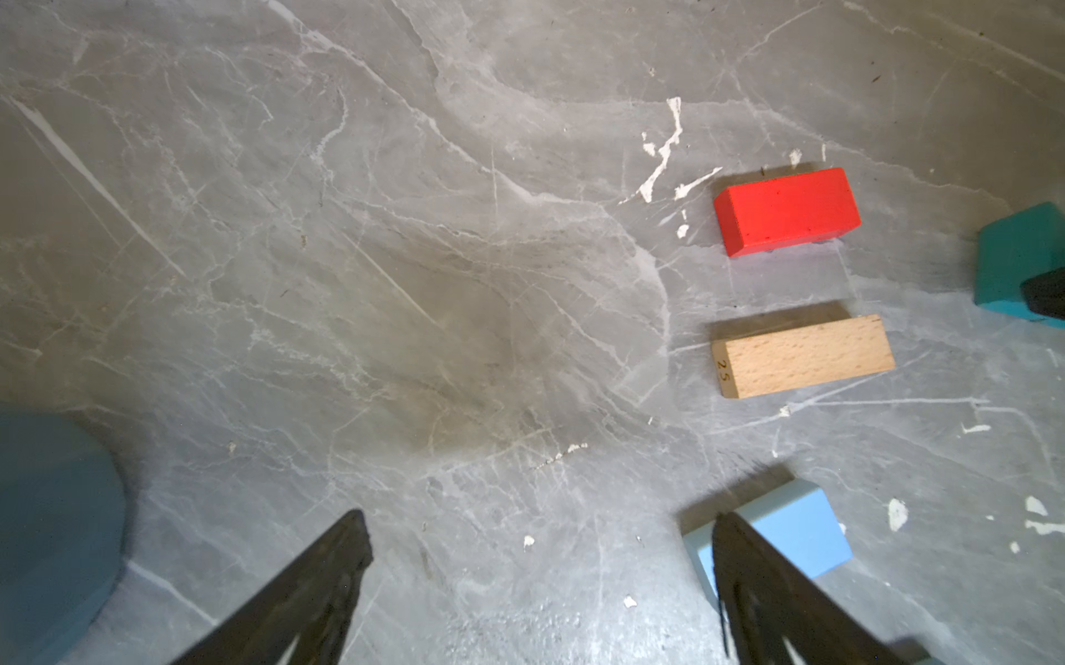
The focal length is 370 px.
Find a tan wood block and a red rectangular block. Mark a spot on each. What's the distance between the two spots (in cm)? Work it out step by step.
Tan wood block: at (767, 363), depth ≈ 16.4 cm
Red rectangular block: at (789, 211), depth ≈ 17.7 cm
Gap across the image ≈ 6.9 cm
Depth gap = 17.7 − 16.4 = 1.3 cm
Total distance = √(gap across the image² + depth gap²) = √(6.9² + 1.3²) = 7.0 cm
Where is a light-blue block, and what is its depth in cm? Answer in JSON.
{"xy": [793, 518], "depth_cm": 15.3}
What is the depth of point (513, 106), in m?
0.198
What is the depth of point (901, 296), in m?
0.185
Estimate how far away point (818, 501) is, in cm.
15.4
